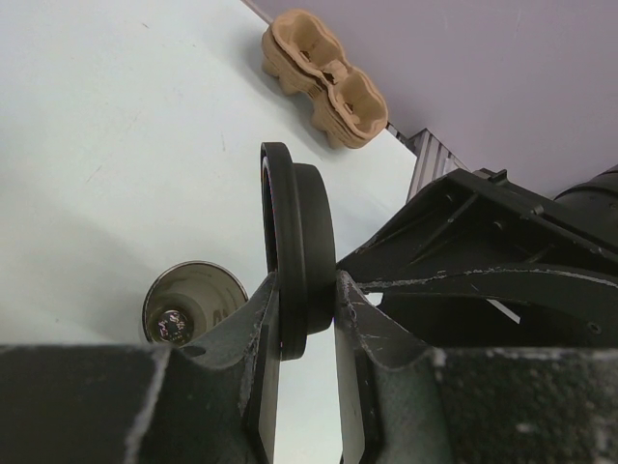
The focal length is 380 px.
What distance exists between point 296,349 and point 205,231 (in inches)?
12.68

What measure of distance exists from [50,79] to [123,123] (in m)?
0.08

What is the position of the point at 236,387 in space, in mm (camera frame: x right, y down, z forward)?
(-10, 20, 49)

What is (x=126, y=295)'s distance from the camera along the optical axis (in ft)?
1.19

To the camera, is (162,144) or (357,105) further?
(357,105)

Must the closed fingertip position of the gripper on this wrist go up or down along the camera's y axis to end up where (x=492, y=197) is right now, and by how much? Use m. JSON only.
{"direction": "up", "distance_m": 0.034}

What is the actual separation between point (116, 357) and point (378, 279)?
14.2 centimetres

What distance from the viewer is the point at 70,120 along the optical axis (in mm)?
385

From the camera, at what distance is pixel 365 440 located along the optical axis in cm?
6.7

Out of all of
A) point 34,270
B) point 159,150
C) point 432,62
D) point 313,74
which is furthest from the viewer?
point 432,62

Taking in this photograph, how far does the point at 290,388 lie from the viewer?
42.8cm

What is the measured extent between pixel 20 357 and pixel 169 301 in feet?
1.19

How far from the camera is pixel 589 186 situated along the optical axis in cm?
18.7

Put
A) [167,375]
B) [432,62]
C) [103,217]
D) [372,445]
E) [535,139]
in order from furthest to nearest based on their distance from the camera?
[535,139] > [432,62] > [103,217] > [372,445] > [167,375]

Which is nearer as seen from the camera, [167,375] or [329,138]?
[167,375]

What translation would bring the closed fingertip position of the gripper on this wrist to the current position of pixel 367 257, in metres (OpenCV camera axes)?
(0.028, -0.007, 0.031)

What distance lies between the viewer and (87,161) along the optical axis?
382 millimetres

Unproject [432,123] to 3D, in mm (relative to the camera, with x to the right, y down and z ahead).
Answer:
(238, -222, 747)

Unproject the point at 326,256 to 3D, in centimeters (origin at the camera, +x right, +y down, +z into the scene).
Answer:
(0.5, 0.7, 13.1)

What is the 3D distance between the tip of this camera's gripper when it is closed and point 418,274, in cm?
5.0

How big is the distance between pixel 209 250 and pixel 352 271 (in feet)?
0.93

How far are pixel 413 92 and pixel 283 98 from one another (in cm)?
27.7

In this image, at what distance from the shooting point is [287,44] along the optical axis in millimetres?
501

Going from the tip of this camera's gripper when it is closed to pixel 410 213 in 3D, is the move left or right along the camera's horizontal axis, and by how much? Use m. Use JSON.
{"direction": "right", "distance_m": 0.052}

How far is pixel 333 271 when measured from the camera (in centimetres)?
13.3

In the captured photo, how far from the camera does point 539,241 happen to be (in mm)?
151

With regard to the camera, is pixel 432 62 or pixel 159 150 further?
pixel 432 62
